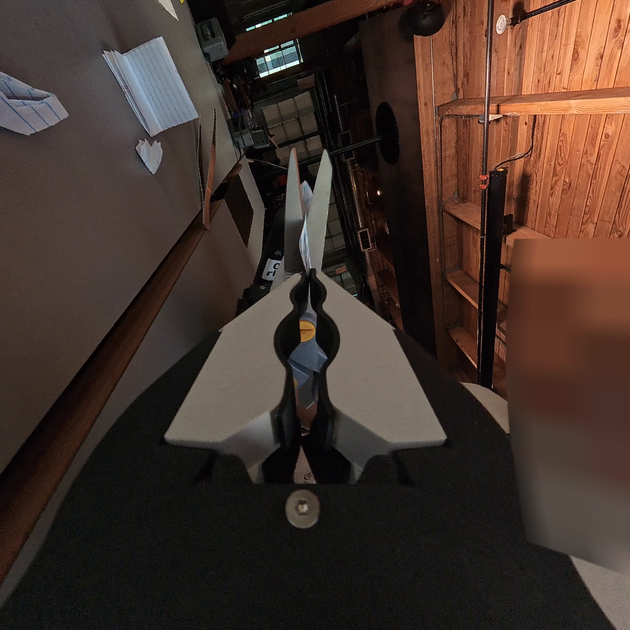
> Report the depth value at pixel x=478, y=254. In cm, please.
Close to 442.0 centimeters.
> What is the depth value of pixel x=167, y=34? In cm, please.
Roughly 43.3 centimeters from the viewpoint.
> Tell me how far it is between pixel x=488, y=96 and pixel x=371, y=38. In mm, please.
Roughly 1658 millimeters in a straight line.
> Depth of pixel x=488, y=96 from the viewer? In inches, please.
Close to 100.9 inches.
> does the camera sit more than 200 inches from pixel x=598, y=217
No
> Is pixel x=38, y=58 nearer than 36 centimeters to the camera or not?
Yes
